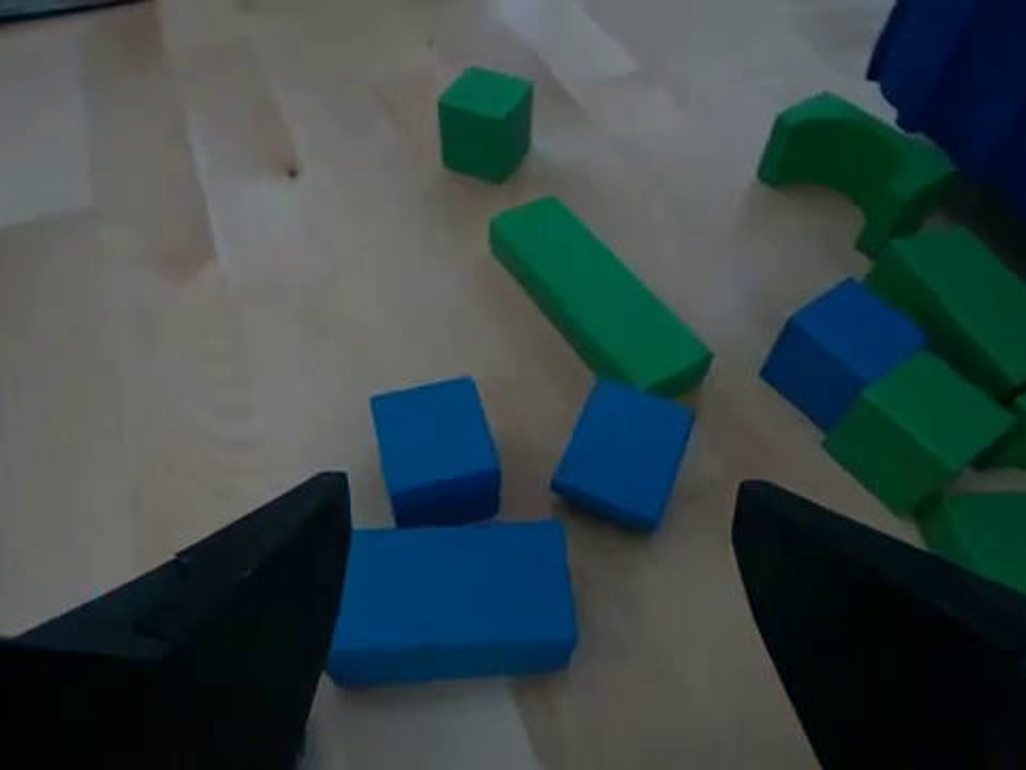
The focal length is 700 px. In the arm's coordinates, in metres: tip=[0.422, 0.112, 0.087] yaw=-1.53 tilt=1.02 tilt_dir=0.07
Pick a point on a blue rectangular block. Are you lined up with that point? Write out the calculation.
Blue rectangular block: pixel (458, 599)
Where the gripper would land if it went straight down: (535, 628)
Error right in the picture: about -0.018 m
Error up in the picture: about 0.007 m
Picture right, in the arm's axes = (cos(yaw), sin(yaw)) = (cos(-1.53), sin(-1.53)) = (0.041, -0.999)
Picture up, in the arm's axes = (-sin(yaw), cos(yaw)) = (0.999, 0.041)
Move = error right * picture right + error up * picture up = -0.018 * (0.041, -0.999) + 0.007 * (0.999, 0.041) = (0.006, 0.018) m
New position = tip + move = (0.422, 0.112) + (0.006, 0.018) = (0.428, 0.130) m
Distance to move = sqrt(0.006^2 + 0.018^2) = 0.019 m
Lined up (within 0.02 m)? 0.019 < 0.02, so yes
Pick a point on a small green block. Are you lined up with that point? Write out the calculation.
Small green block: pixel (920, 426)
Where the gripper would land if it went straight down: (535, 628)
Error right in the picture: about 0.106 m
Error up in the picture: about 0.054 m
Picture right, in the arm's axes = (cos(yaw), sin(yaw)) = (cos(-1.53), sin(-1.53)) = (0.041, -0.999)
Picture up, in the arm's axes = (-sin(yaw), cos(yaw)) = (0.999, 0.041)
Move = error right * picture right + error up * picture up = 0.106 * (0.041, -0.999) + 0.054 * (0.999, 0.041) = (0.058, -0.104) m
New position = tip + move = (0.422, 0.112) + (0.058, -0.104) = (0.480, 0.008) m
Distance to move = sqrt(0.058^2 + (-0.104)^2) = 0.119 m
Lined up (within 0.02 m)? 0.119 >= 0.02, so no
